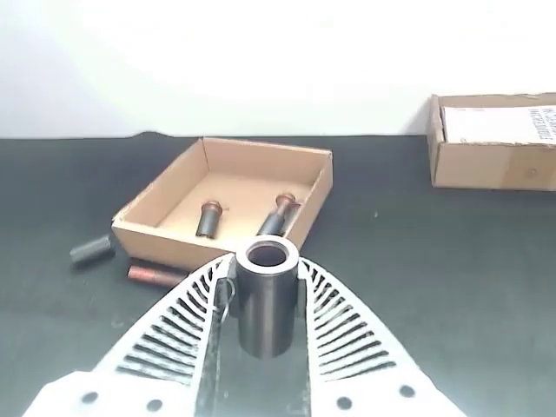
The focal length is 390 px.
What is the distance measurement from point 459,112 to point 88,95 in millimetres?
482

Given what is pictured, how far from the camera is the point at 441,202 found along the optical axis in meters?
0.38

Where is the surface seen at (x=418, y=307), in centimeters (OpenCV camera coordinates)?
(10.7, 7.8, 29.5)

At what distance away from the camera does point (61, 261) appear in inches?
15.12

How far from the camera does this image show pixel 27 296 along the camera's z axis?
35.4 cm

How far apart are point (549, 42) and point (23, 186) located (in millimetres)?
633

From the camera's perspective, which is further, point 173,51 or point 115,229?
point 173,51

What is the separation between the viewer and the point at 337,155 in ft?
1.57

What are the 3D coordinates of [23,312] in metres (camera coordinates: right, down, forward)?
(-0.216, 0.094, 0.341)

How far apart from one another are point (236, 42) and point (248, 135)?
0.409ft

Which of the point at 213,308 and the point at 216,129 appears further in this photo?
the point at 216,129

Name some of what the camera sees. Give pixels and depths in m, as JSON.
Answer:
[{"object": "grey sleeve", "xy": [267, 296], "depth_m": 0.122}]

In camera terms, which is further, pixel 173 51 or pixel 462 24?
pixel 173 51

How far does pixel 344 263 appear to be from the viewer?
33.9 centimetres

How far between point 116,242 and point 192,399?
34.9cm

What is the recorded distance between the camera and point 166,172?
16.04 inches

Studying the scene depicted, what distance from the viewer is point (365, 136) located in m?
0.51

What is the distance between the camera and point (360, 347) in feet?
0.30
